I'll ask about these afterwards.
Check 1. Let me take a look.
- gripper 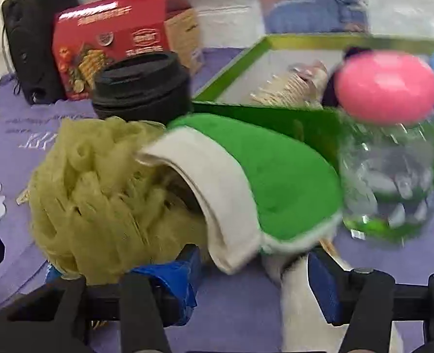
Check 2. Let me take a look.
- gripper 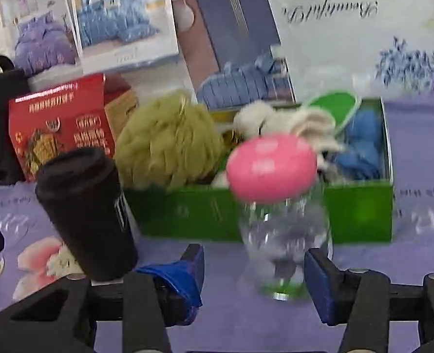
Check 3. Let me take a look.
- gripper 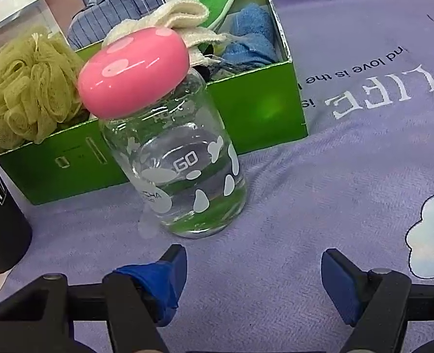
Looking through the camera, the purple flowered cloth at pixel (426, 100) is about 25.5 centimetres away.
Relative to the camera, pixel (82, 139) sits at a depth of 27.8 centimetres.
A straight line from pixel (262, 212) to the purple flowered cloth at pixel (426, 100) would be 16.4 centimetres long.
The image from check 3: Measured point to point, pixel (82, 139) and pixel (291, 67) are 17.0 centimetres apart.
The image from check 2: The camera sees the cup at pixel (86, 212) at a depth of 31.0 centimetres.
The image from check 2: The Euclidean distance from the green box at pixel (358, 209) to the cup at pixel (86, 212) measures 23.8 centimetres.
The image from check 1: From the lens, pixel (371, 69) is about 19.2 centimetres away.
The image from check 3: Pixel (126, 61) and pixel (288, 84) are 12.0 centimetres apart.
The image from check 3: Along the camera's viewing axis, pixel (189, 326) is 18.6 centimetres out.
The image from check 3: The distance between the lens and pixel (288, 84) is 24.2 centimetres.
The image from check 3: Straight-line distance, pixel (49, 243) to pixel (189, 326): 15.9 centimetres.
